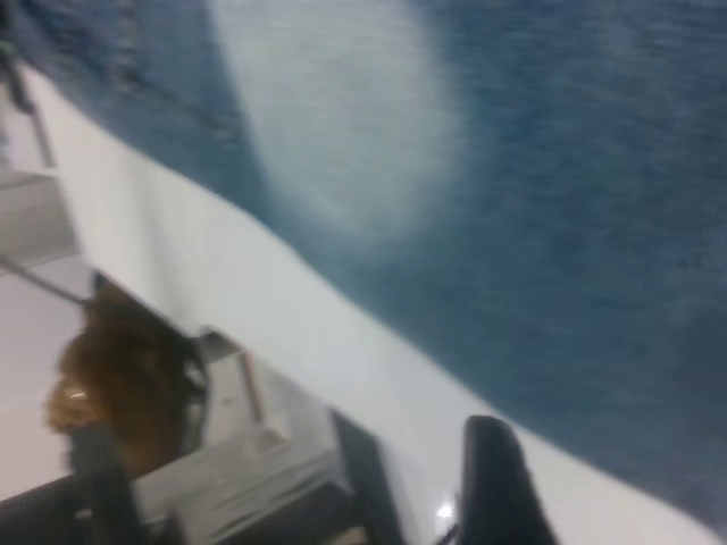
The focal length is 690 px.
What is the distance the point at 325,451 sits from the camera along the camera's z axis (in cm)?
127.8

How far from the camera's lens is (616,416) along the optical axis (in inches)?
6.65

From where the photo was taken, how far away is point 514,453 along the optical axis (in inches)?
4.24

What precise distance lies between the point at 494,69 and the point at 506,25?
0.034 ft

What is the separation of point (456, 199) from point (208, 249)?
0.832ft

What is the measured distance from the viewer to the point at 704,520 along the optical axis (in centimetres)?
15.8

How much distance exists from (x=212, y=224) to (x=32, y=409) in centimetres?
219.3

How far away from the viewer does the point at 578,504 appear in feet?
0.637

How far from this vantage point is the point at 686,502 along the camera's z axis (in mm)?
160

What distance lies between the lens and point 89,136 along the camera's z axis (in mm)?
595

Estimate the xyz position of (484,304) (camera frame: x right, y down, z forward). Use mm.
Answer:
(35, 7, 194)

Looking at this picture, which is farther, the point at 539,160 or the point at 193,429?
the point at 193,429

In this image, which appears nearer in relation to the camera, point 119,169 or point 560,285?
point 560,285

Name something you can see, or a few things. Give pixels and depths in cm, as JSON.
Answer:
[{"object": "leg", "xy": [545, 203], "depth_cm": 16.3}]

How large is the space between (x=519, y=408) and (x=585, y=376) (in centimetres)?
3.1

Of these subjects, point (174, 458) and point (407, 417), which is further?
point (174, 458)

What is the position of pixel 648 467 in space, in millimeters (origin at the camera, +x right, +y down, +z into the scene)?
(69, 45, 166)

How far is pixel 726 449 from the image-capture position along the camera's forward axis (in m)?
0.145
